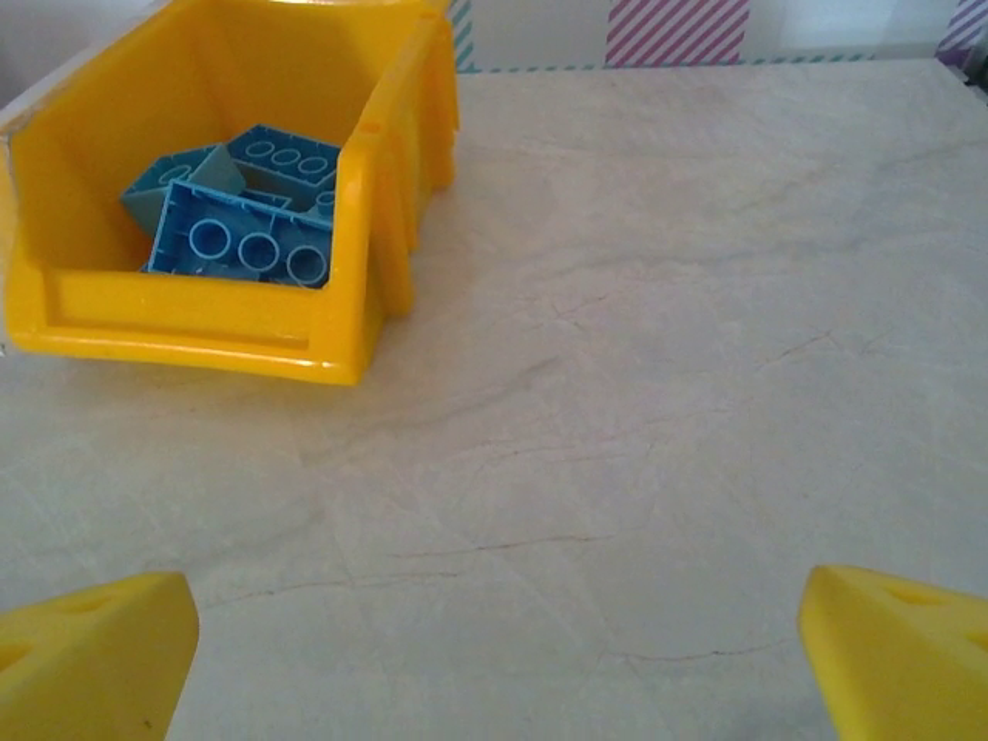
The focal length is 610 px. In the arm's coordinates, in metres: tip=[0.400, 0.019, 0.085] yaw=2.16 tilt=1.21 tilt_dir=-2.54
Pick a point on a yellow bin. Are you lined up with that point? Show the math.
Yellow bin: pixel (201, 332)
Going straight down, the gripper lands at: (505, 720)
Offset right in the picture ≈ -0.096 m
Offset up in the picture ≈ 0.105 m
Picture right, in the arm's axes = (cos(yaw), sin(yaw)) = (cos(2.16), sin(2.16)) = (-0.556, 0.831)
Picture up, in the arm's axes = (-sin(yaw), cos(yaw)) = (-0.831, -0.556)
Move = offset right * picture right + offset up * picture up = -0.096 * (-0.556, 0.831) + 0.105 * (-0.831, -0.556) = (-0.034, -0.138) m
Target = tip + move = (0.400, 0.019) + (-0.034, -0.138) = (0.366, -0.119) m
Length of the move = sqrt((-0.034)^2 + (-0.138)^2) = 0.142 m
Lined up (within 0.02 m)? 0.142 >= 0.02, so no
